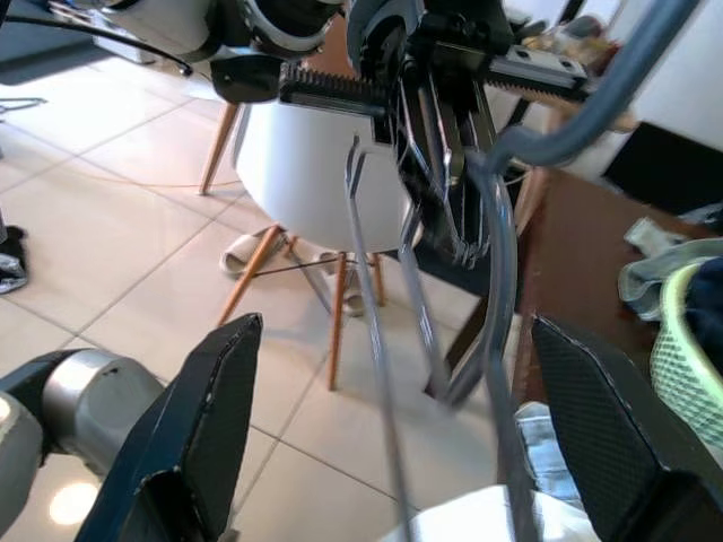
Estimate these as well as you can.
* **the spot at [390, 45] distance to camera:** 170 millimetres
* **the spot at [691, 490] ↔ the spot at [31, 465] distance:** 378 millimetres
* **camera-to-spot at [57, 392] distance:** 330 millimetres
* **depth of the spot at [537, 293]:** 543 millimetres
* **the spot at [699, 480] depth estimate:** 61 millimetres
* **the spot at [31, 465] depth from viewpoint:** 308 millimetres
